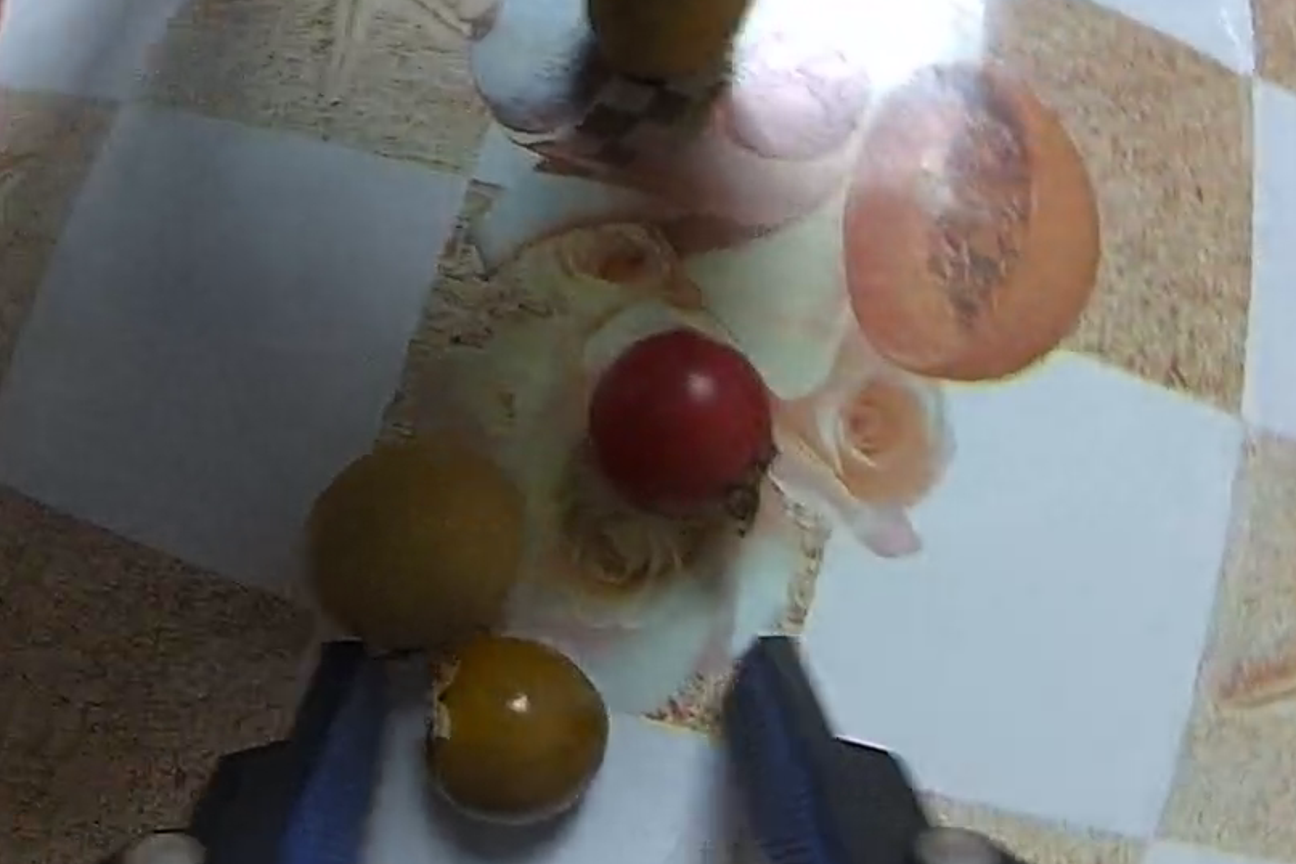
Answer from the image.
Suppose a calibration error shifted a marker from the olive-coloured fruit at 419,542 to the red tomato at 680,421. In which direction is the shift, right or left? Right
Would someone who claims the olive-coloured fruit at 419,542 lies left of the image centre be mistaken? No
